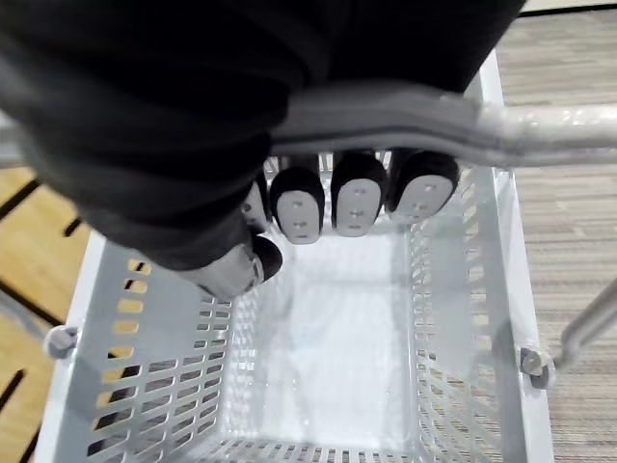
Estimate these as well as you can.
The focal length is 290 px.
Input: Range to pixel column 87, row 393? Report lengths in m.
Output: 0.174 meters
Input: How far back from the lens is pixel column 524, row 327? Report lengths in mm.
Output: 138 millimeters
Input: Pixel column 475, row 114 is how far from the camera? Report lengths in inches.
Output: 2.5 inches
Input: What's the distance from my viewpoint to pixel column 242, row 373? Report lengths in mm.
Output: 349 millimeters
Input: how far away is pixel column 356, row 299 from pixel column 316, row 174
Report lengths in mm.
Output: 288 millimeters
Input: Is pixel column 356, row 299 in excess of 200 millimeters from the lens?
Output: yes
